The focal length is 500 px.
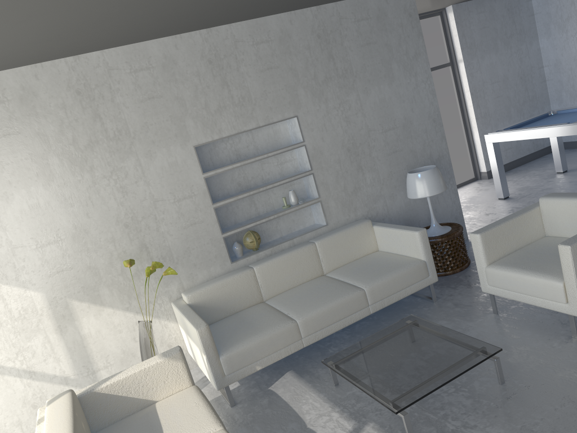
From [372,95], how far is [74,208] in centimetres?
269

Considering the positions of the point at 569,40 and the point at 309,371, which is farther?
the point at 569,40

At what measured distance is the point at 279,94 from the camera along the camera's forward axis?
4.14 m

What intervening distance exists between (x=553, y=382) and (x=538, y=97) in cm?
621

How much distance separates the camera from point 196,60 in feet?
12.6

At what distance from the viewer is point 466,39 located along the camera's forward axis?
7.00m

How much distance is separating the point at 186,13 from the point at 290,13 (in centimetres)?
117

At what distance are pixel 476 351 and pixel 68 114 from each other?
305 cm

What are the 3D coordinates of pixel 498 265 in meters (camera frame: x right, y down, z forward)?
(1.39, 0.32, 3.30)

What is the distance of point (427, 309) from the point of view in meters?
3.82

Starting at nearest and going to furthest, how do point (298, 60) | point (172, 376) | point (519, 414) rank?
point (519, 414), point (172, 376), point (298, 60)

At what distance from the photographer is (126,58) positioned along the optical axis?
3631mm

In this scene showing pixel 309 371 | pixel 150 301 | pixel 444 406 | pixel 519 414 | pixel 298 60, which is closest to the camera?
pixel 519 414

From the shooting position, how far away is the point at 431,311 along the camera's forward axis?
378 cm

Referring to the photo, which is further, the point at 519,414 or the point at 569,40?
the point at 569,40

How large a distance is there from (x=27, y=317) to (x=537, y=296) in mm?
3362

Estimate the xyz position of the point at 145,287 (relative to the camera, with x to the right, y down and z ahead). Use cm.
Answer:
(-99, 49, 347)

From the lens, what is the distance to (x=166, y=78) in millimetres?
3757

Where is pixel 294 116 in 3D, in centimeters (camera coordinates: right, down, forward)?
(5, -84, 421)

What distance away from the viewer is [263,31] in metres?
4.05

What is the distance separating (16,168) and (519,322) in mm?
3507

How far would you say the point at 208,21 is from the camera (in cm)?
363
